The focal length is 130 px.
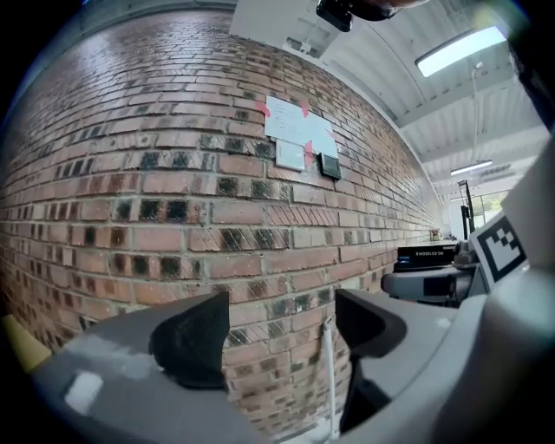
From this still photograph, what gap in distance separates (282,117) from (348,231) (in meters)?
0.456

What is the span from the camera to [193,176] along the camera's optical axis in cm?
25.0

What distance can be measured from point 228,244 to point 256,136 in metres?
0.302

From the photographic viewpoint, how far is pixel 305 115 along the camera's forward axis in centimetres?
41.9

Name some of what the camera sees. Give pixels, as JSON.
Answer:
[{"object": "broom handle", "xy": [330, 373]}]

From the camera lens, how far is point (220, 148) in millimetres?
280

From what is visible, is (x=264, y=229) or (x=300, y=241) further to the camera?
(x=300, y=241)

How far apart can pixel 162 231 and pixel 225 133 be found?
283 millimetres

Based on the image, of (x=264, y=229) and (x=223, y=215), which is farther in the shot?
(x=264, y=229)

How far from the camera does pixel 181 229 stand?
231 mm

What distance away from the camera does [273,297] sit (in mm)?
297

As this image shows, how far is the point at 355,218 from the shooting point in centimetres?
45.7

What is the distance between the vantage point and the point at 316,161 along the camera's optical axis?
1.324ft

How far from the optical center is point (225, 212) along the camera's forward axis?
0.896ft

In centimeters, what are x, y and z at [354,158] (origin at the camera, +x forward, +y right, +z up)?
(51.1, 32.1, 30.9)

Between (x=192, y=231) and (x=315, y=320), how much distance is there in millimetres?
404

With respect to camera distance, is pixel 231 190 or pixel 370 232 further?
pixel 370 232

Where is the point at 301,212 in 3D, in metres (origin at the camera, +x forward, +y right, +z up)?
(0.355, 0.050, 0.037)
